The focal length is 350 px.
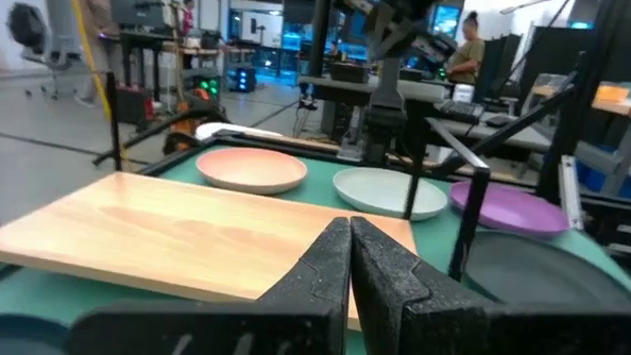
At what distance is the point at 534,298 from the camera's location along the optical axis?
0.374m

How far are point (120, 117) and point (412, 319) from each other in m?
3.789

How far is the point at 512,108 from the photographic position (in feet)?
11.022

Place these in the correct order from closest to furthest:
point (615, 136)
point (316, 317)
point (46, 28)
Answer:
1. point (316, 317)
2. point (615, 136)
3. point (46, 28)

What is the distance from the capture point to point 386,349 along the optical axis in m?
0.070

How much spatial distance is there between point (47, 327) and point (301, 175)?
411mm

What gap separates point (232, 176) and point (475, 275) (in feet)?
1.283

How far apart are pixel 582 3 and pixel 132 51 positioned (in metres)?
4.423

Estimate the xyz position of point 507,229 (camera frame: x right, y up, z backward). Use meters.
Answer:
(0.288, -0.078, -0.512)

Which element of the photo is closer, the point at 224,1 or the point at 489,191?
the point at 489,191

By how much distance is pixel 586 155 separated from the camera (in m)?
1.908

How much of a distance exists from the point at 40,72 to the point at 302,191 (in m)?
4.916

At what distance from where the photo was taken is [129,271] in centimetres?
28.4

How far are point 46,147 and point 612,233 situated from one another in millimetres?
3264

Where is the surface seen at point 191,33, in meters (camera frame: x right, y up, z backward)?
(-1.397, 1.623, -3.866)

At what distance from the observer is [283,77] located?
4.509 meters

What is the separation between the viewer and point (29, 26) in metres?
3.475

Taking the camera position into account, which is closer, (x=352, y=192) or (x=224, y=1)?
(x=352, y=192)

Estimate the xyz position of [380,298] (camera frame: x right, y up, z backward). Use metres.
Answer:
(0.014, -0.026, -0.073)

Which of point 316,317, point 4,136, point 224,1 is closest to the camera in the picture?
point 316,317

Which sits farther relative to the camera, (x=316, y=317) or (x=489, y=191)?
(x=489, y=191)

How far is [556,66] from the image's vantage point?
301.1 centimetres

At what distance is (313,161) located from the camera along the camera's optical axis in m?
0.727
